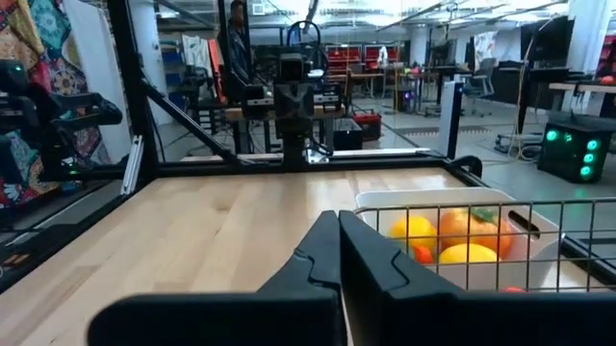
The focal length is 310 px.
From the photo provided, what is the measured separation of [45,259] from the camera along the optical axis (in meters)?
0.455

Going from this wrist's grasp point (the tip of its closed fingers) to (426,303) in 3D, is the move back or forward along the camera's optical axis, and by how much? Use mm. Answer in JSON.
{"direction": "back", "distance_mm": 66}

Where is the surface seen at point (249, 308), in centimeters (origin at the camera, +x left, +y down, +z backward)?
(0.6, 1.5, -3.5)

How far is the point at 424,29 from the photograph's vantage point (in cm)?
439.7

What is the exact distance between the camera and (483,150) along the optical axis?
12.187ft

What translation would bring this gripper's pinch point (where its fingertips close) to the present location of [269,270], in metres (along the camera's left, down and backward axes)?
(0.057, 0.104, -0.286)

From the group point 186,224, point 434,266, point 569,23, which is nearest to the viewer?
point 434,266

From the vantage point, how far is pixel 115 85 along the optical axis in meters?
3.088

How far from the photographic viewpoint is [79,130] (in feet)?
2.644

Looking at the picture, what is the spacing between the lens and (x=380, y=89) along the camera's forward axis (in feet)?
15.359

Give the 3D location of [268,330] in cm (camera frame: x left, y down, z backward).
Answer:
(0.4, 1.8, -3.6)

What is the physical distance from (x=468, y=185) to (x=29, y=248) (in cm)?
79.1

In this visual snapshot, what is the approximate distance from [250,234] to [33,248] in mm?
328

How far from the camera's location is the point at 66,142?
2.501ft

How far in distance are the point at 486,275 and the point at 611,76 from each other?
3.957m

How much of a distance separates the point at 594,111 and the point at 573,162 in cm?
89.7

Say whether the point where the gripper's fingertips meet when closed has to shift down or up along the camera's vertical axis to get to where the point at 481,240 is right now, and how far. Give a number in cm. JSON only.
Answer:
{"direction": "down", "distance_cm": 5.9}

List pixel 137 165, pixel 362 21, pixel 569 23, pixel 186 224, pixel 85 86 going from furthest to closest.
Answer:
pixel 362 21, pixel 569 23, pixel 85 86, pixel 137 165, pixel 186 224

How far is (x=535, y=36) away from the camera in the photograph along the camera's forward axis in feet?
10.941

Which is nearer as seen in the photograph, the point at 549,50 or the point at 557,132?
the point at 557,132

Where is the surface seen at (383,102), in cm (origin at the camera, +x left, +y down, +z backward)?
(-115.8, -106.9, -468.7)

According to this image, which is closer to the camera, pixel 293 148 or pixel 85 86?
pixel 293 148

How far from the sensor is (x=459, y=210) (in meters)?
0.388

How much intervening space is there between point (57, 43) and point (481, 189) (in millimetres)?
3171

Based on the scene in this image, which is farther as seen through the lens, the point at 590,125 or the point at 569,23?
the point at 569,23

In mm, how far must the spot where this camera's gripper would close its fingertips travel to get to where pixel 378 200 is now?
336

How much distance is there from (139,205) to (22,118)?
298mm
